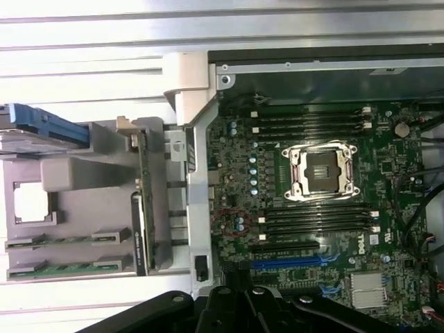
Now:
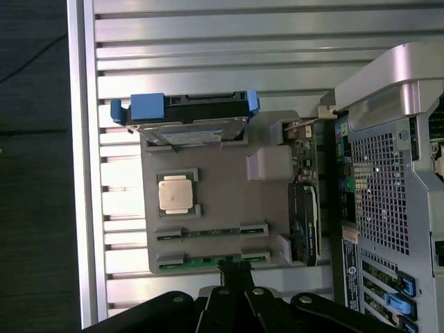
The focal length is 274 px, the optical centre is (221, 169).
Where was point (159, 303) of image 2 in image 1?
on the gripper
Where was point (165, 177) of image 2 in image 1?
[21, 185]
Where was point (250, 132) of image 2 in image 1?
[110, 140]
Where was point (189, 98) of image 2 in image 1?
out of view
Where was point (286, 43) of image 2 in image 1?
[153, 49]
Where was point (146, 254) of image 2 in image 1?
[7, 261]
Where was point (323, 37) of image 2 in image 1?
[191, 42]
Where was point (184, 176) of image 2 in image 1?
[39, 184]
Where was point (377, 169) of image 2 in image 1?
hidden
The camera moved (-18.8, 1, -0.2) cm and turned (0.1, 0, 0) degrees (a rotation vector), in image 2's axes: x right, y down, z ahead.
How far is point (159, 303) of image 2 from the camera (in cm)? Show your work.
In image 1: it moves with the camera, so can't triangulate
Estimated depth ≈ 9.5 cm
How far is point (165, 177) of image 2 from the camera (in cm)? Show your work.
In image 1: (21, 185)
Lens distortion: small
With the camera's turn undone = (21, 185) rotated by (-0.1, 0, 0) degrees = (21, 185)
Disparity in x = 21 - 165 = -144 px
Pixels from centre = 21 - 221 = -200 px
Depth = (focal length · move right - pixels from centre · move ahead) / disparity = (274 · (-18.8) - (-200) · (-0.2)) / (-144) = (-5151.2 - 40) / (-144) = -5191.2 / (-144) = 36.0 cm
